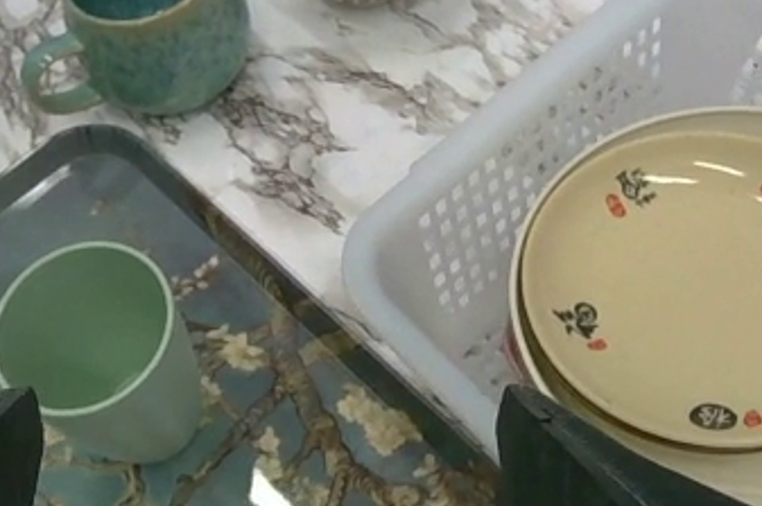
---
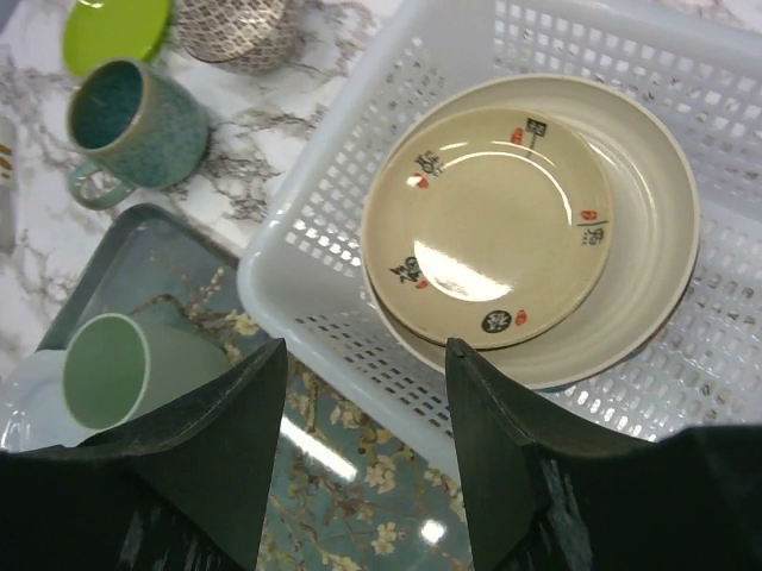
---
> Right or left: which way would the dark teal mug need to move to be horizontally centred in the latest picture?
right
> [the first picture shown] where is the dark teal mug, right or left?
left
